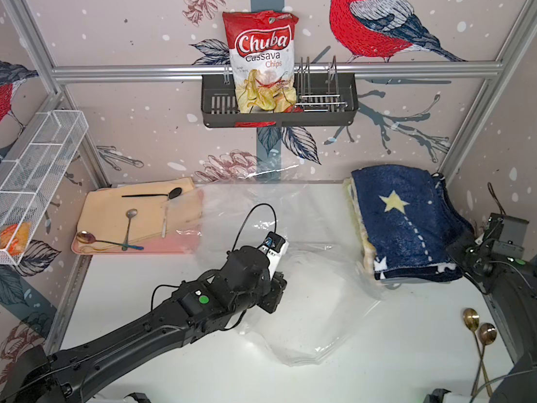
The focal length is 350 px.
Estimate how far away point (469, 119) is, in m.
1.07
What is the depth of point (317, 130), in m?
1.15
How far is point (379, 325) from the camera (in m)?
0.91
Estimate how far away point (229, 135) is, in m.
1.16
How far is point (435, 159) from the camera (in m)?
1.23
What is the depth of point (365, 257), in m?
0.94
